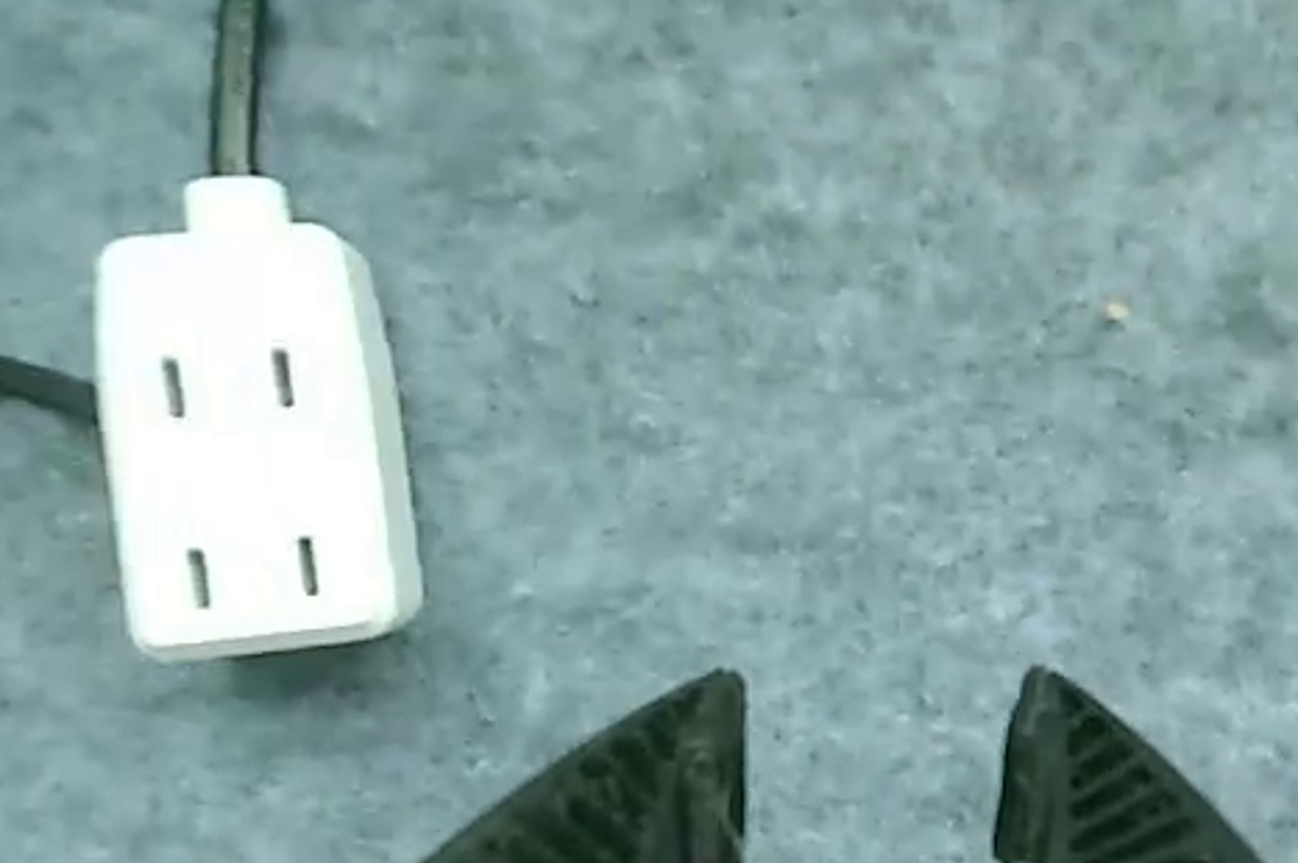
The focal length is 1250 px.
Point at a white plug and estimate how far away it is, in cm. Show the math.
Pixel: (249, 405)
Edges: (221, 179), (279, 649)
Size in pixels = sqrt((279 - 221)**2 + (649 - 179)**2) = 474 px
True size ~ 5.6 cm
Distance = focal length * true size / size in pixels = 1250 * 5.6 / 474 = 14.8 cm
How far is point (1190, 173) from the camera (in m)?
0.162
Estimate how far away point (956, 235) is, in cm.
16.2
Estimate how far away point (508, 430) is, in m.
0.163
